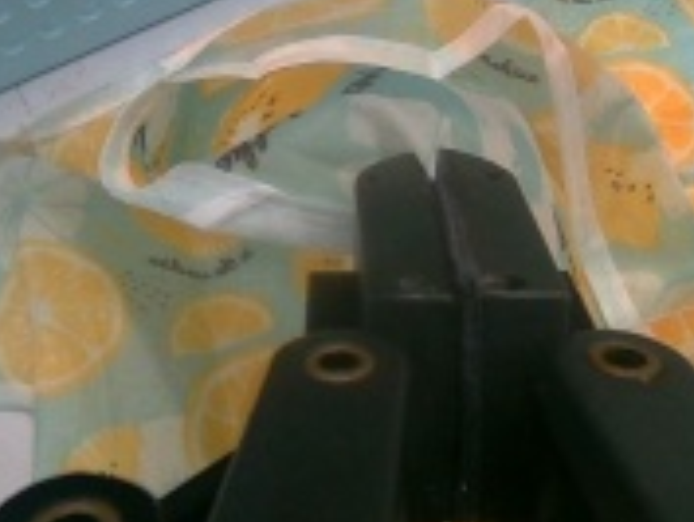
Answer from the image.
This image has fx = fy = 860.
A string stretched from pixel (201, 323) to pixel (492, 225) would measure 17 centimeters.
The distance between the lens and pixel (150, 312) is 25 centimeters.
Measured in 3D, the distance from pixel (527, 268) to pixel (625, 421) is 2 centimeters.
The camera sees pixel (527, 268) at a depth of 9 centimeters.
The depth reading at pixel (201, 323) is 26 centimeters.
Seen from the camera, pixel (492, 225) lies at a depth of 9 centimeters.
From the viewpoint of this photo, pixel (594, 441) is 7 centimeters away.
